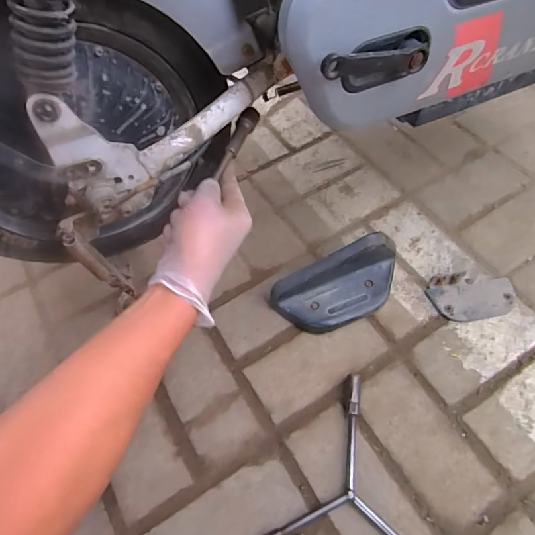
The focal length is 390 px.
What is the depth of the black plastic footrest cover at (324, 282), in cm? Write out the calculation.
Edge pixels: (273, 309), (395, 246)
Physical size ≈ 19.0 cm
Size in pixels = √((395 - 273)² + (309 - 246)²) = 137 px
Depth = focal length × physical size / size in pixels = 390 × 19.0 / 137 = 54.1 cm
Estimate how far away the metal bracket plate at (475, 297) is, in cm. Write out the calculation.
Edge pixels: (430, 302), (514, 290)
Physical size ≈ 12.0 cm
Size in pixels = √((514 - 430)² + (302 - 290)²) = 85 px
Depth = focal length × physical size / size in pixels = 390 × 12.0 / 85 = 55.1 cm
